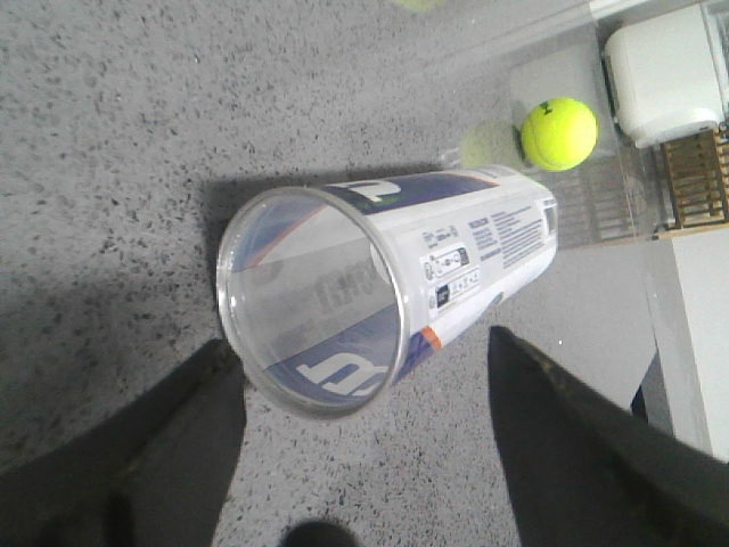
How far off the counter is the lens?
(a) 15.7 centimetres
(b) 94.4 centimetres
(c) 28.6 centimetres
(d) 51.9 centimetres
(a) 15.7 centimetres
